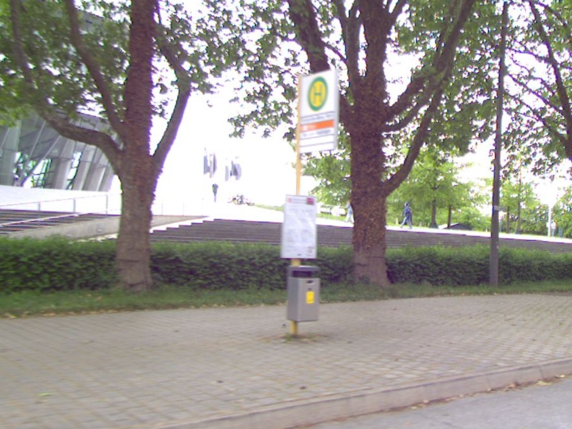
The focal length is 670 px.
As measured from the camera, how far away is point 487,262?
21980 mm

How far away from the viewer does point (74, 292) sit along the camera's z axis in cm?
1334

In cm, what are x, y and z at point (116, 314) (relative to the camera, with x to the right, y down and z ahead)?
(-281, 162, 1151)

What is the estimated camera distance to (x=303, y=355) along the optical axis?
7.52m

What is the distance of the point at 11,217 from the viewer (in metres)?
25.4

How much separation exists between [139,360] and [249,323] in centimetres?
335

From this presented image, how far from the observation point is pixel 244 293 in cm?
1519

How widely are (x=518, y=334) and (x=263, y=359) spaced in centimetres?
436

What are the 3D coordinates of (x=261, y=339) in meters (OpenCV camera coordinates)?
(-0.30, 1.55, 8.62)

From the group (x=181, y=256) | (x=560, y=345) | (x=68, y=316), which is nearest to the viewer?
(x=560, y=345)

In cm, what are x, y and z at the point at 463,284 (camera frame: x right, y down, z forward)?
(561, 211, 2067)

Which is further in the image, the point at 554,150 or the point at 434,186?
the point at 434,186

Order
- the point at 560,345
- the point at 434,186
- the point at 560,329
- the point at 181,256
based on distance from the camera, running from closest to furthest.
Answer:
1. the point at 560,345
2. the point at 560,329
3. the point at 181,256
4. the point at 434,186

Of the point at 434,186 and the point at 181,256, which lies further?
the point at 434,186

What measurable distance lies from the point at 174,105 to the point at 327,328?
7.71 m

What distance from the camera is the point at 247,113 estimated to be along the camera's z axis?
24123mm

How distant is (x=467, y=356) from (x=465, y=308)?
580cm

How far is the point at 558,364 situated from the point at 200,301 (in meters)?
7.51

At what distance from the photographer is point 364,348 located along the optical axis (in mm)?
8276

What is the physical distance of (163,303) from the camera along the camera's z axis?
1294 cm

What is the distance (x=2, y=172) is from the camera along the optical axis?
69.8m

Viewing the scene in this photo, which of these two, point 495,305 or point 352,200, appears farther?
point 352,200

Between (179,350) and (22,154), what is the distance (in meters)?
74.1
